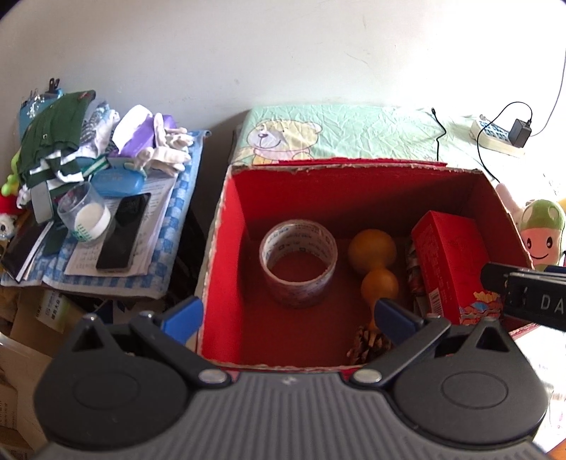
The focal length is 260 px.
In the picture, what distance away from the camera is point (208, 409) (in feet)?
0.152

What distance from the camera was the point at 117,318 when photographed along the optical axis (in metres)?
0.676

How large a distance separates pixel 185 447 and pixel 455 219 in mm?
312

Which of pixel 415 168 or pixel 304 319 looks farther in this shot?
pixel 304 319

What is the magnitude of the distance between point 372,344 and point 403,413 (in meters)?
0.192

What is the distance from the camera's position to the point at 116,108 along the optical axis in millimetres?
566

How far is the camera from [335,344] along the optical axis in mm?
269

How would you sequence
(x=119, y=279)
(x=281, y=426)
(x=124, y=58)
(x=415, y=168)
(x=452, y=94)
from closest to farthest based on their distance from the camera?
(x=281, y=426)
(x=415, y=168)
(x=119, y=279)
(x=124, y=58)
(x=452, y=94)

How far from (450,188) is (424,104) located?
461 millimetres

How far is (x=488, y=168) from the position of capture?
1.473 ft

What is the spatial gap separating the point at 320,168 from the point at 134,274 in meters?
0.308

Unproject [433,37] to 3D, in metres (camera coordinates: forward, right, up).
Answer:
(0.422, 0.336, 0.470)

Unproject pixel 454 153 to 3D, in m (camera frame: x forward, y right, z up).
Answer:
(0.479, 0.357, 0.180)

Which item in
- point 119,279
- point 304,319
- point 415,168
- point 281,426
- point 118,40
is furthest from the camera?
point 118,40

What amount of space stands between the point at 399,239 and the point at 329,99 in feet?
1.425

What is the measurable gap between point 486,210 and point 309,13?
51.4 cm

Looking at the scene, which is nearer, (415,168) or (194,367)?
(194,367)

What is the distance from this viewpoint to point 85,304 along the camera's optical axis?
701 mm

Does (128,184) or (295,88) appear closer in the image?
(128,184)

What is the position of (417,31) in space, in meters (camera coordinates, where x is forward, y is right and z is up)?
(0.419, 0.292, 0.472)

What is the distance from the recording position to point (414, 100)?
57.6 cm

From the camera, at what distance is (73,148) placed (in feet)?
1.229

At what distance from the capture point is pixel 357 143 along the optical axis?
1.623ft
